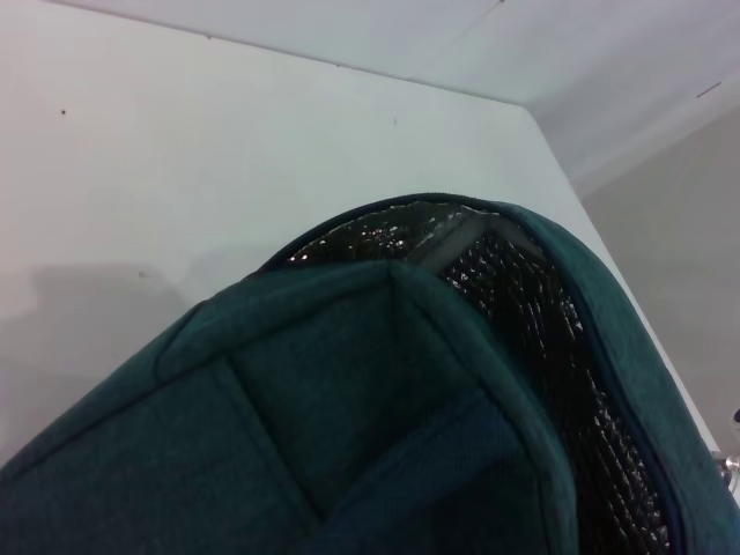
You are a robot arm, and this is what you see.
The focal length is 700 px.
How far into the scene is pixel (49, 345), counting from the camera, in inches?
Maybe 10.9 inches.
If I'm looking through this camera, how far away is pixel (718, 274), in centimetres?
It's about 137.7 centimetres away.
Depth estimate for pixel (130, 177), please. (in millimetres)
Approximately 347 millimetres.
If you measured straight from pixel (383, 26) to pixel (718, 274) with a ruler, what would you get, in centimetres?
Straight line: 110.7 centimetres.
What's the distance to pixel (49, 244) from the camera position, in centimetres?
Its depth is about 29.7 centimetres.
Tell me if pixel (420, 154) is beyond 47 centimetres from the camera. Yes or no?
yes
